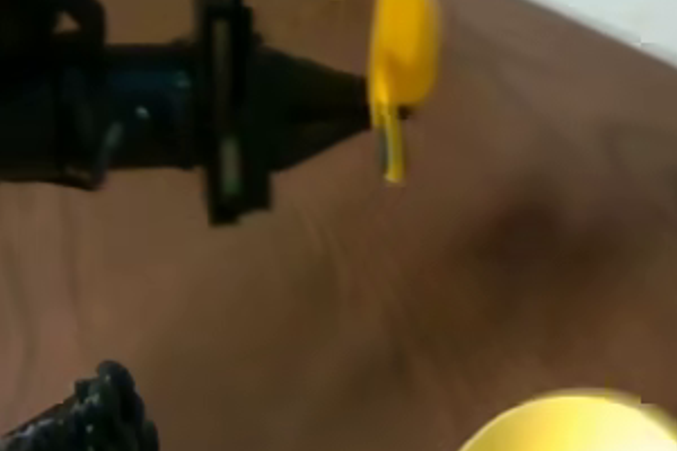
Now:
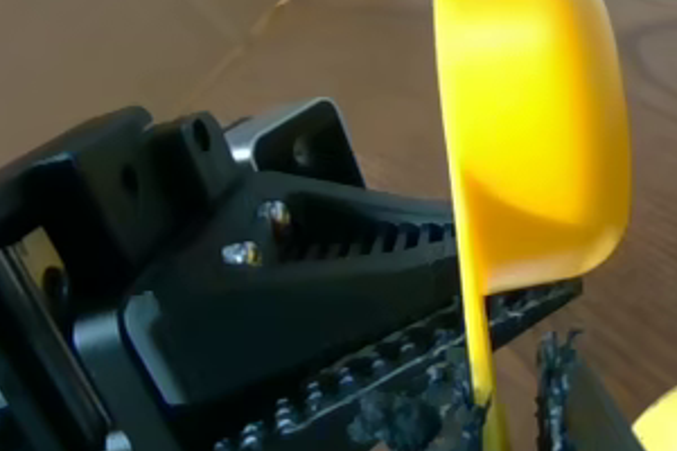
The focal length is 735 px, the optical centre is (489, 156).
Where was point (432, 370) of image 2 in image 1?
moved
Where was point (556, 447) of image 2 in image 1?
on the gripper
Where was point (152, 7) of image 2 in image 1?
out of view
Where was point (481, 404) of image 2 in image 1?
on the gripper
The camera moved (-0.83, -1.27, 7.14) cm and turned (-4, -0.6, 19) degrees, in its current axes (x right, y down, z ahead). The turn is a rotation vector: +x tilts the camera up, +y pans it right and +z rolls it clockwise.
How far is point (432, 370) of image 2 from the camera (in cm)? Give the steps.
Same point in image 1: it moved, so can't triangulate
Depth by eye ≈ 13.5 cm
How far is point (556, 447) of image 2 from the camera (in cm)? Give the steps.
Same point in image 1: it moves with the camera, so can't triangulate
Depth by eye ≈ 7.0 cm
